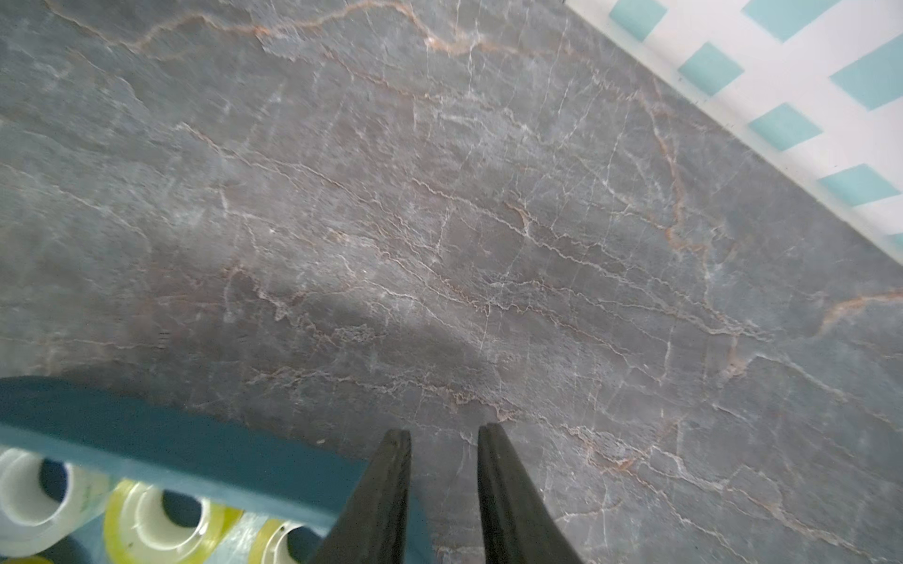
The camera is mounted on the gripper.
Operator: left/right + up/down from the tool axis to the tape roll at (x=142, y=539)
A rough figure will do. Don't use digits.
Robot: one hundred twenty-nine millimetres left, sixty-six millimetres down
